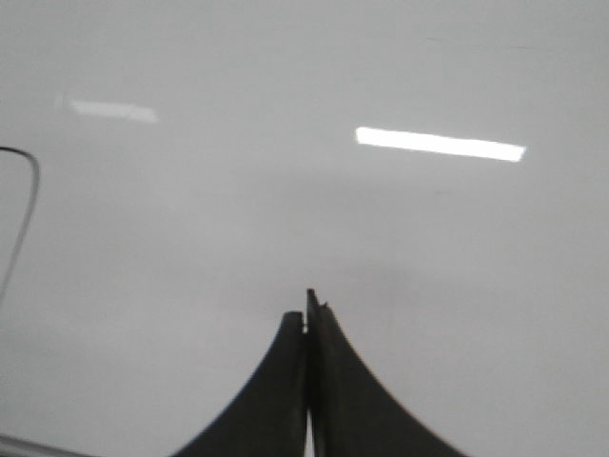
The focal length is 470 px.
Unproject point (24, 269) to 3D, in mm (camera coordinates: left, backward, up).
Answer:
(229, -391, -43)

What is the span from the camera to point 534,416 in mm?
323

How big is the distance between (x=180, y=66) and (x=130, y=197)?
0.106 metres

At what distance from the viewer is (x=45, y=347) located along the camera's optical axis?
392mm

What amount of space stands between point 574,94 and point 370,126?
127mm

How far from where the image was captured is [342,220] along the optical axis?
13.07 inches

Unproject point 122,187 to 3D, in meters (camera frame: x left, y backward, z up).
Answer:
(0.138, -0.363, 0.024)

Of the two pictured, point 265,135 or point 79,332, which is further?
point 79,332

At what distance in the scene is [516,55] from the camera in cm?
30.1

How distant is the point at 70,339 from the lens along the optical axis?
0.387 meters

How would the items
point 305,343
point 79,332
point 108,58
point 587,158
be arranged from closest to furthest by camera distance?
point 305,343 → point 587,158 → point 108,58 → point 79,332

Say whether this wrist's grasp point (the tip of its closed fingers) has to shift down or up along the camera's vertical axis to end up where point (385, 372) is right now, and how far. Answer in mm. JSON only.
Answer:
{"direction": "down", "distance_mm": 79}

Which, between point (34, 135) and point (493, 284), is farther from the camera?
point (34, 135)

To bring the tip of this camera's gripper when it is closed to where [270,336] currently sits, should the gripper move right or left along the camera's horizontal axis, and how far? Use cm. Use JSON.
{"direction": "left", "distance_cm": 2.6}

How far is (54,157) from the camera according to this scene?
37.2 centimetres

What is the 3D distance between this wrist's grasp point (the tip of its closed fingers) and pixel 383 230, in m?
0.219

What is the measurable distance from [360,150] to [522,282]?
140mm

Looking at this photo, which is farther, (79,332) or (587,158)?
(79,332)

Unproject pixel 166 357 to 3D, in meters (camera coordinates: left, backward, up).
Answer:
(0.106, -0.370, -0.110)

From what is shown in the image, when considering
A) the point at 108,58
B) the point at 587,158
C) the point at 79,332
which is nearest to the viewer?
the point at 587,158

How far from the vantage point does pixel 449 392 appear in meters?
0.331

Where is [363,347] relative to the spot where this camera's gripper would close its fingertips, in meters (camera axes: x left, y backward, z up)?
(-0.042, -0.222, -0.061)

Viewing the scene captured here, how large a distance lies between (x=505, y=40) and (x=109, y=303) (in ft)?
1.131

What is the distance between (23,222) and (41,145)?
0.066m

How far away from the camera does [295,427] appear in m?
0.069

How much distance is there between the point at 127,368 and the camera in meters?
0.378

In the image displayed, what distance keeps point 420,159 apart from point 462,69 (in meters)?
0.063
